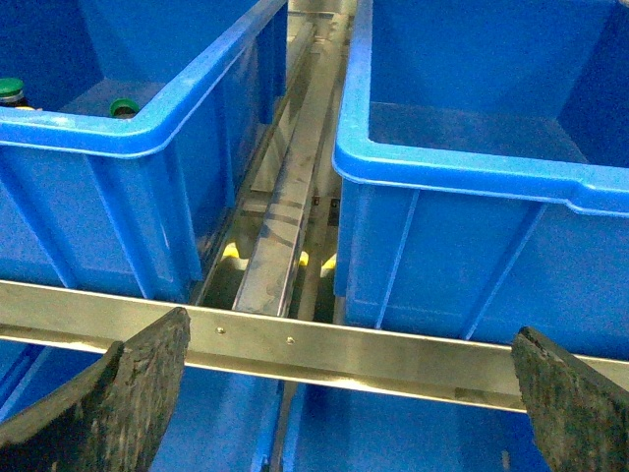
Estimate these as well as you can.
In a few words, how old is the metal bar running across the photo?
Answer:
Can't tell from the photo
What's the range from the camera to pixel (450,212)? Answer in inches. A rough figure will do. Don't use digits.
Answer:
Eight inches.
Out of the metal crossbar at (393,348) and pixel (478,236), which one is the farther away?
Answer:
The metal crossbar at (393,348).
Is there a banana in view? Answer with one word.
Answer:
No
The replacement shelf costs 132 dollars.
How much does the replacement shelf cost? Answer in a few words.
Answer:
132 dollars
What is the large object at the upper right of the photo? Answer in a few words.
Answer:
A blue plastic bin
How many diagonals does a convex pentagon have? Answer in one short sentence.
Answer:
A convex pentagon has five diagonals.
